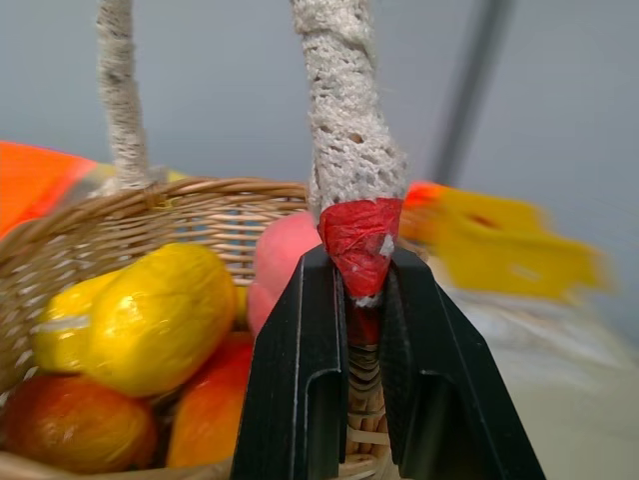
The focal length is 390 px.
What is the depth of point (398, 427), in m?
0.07
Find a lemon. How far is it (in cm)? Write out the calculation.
Pixel: (165, 314)
Edges: (98, 381), (220, 260)
Apparent size = √((220 − 98)² + (381 − 260)²) = 172 px
True size ≈ 7.1 cm
Distance from the camera = focal length × true size / apparent size = 390 × 7.1 / 172 = 16.1 cm
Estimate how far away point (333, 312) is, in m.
0.07
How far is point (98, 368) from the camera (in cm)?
15.5
